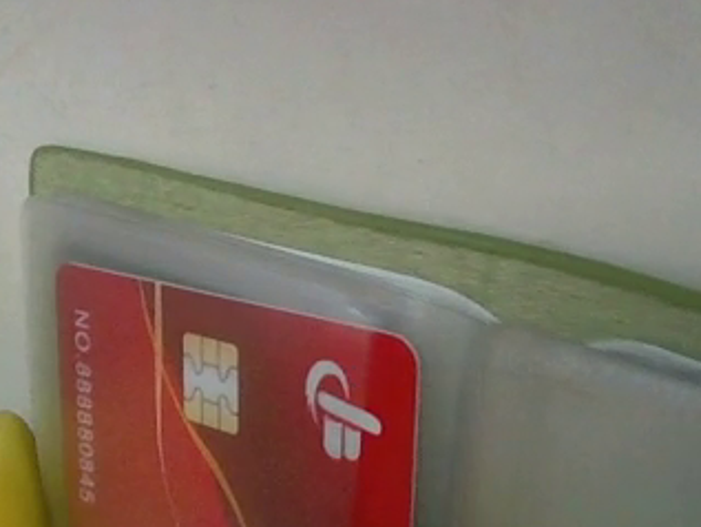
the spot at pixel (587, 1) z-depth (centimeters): 8.0
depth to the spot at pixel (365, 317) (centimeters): 9.1
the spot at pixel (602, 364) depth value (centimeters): 7.9
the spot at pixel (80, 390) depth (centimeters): 11.8
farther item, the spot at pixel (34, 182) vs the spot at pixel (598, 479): spot at pixel (34, 182)
